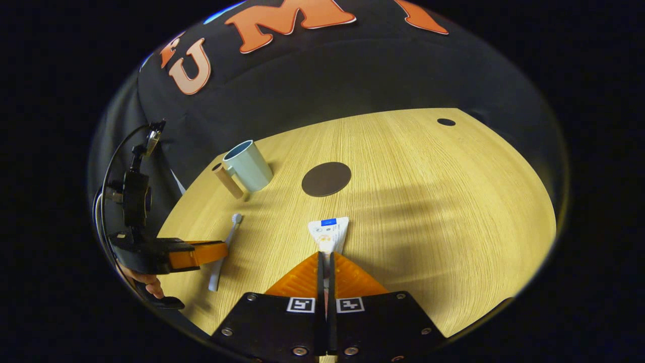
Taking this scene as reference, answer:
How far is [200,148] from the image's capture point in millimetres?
612

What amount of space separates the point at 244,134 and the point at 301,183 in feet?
1.538

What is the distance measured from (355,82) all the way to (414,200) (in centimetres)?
39.7

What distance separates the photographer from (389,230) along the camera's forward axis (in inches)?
6.51

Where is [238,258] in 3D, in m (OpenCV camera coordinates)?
(-0.127, 0.122, 0.191)

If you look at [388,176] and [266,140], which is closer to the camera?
[388,176]

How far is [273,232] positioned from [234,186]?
12.1cm

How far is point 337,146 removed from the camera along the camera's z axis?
34.3cm

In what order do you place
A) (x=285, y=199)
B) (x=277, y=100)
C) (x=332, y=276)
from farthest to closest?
(x=277, y=100)
(x=285, y=199)
(x=332, y=276)

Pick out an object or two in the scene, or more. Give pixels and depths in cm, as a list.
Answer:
- toothpaste tube (329, 229): 16.9 cm
- cup (248, 165): 27.0 cm

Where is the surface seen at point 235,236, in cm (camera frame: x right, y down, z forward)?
(-14.9, 9.6, 23.0)

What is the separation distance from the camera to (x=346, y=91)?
39.0 cm

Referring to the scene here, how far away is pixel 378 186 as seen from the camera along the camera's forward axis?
0.221m

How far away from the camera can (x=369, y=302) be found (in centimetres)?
6.0

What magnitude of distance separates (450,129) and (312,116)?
0.413m

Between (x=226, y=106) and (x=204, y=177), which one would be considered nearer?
(x=226, y=106)

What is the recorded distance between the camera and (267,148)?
0.477m

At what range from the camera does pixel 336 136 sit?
0.385 m
